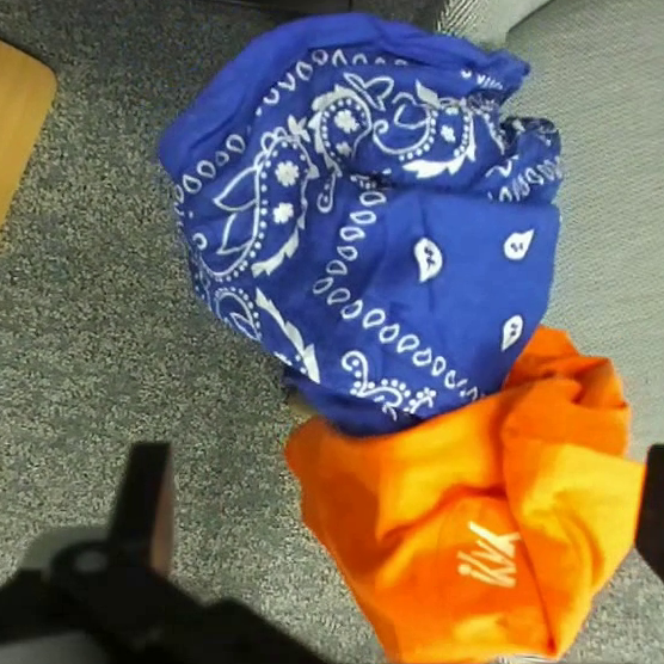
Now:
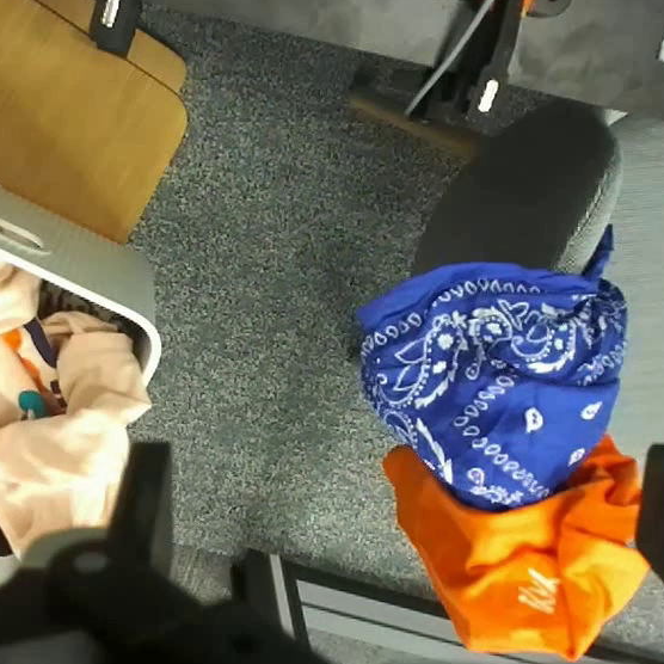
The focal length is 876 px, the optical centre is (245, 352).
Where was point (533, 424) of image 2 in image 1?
[429, 267]
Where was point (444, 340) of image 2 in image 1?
[285, 172]
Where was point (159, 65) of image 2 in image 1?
[25, 76]
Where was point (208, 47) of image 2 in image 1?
[80, 53]
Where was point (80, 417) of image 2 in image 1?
out of view
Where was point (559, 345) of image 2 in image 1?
[449, 135]
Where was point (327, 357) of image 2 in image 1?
[260, 401]
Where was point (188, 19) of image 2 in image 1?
[54, 24]
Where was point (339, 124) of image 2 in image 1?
hidden
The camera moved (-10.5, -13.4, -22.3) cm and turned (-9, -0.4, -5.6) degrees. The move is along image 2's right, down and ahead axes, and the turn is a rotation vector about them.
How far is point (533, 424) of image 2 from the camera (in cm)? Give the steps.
Same point in image 1: (429, 267)
Lens distortion: small
Corrected for the turn = (429, 267) rotated by (9, 0.4, 5.6) degrees = (455, 144)
Shift in y = 144 - 424 = -280 px
Pixels from centre = 144 - 352 = -208 px
Depth = (focal length * move down - pixels from centre * move ahead) / shift = (876 * (-13.4) - (-208) * (-22.3)) / (-280) = (-11738.4 - 4638.4) / (-280) = -16376.8 / (-280) = 58.5 cm
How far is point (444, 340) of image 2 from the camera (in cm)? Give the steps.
Same point in image 1: (285, 172)
Lens distortion: small
Corrected for the turn = (285, 172) rotated by (9, 0.4, 5.6) degrees = (318, 28)
Shift in y = 28 - 340 = -312 px
Pixels from centre = 28 - 352 = -324 px
Depth = (focal length * move down - pixels from centre * move ahead) / shift = (876 * (-13.4) - (-324) * (-22.3)) / (-312) = (-11738.4 - 7225.2) / (-312) = -18963.6 / (-312) = 60.8 cm
